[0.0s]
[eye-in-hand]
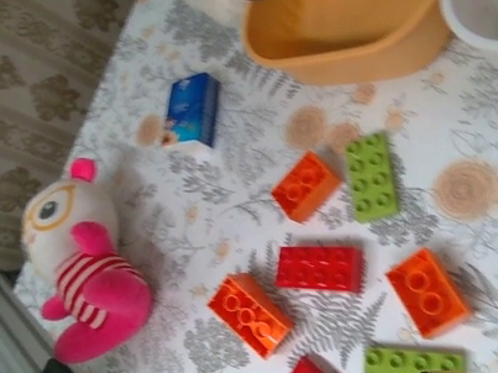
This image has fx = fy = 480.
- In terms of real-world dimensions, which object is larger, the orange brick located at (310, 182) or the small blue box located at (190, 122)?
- the small blue box
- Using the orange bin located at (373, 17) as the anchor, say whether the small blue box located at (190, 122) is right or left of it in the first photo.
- left
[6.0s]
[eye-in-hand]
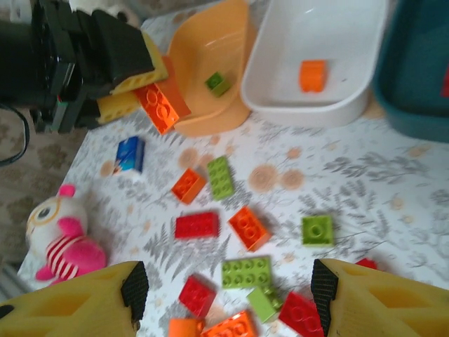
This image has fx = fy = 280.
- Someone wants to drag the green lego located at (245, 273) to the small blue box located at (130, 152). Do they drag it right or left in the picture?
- left
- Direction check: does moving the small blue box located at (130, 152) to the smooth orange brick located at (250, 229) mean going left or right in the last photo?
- right
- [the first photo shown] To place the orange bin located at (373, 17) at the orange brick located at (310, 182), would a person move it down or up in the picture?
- down
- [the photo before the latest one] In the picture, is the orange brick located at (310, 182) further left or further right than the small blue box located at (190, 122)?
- right
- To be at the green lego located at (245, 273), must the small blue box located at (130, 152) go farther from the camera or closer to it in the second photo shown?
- closer
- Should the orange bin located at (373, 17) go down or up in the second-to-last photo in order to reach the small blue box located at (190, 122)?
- down
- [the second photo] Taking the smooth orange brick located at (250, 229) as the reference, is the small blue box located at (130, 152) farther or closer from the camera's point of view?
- farther
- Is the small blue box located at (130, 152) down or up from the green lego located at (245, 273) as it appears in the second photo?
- up
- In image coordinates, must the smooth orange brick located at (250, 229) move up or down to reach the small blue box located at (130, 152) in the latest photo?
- up
